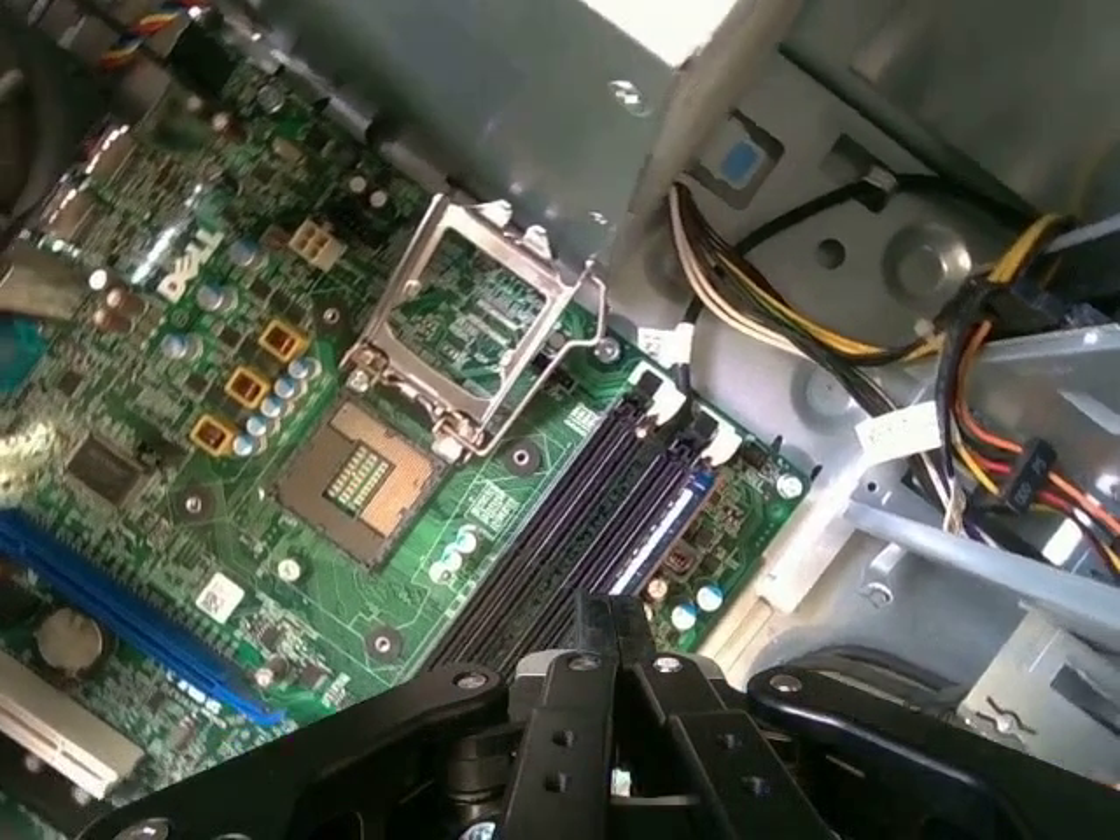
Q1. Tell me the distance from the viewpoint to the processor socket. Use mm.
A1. 220

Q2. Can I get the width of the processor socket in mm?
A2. 40

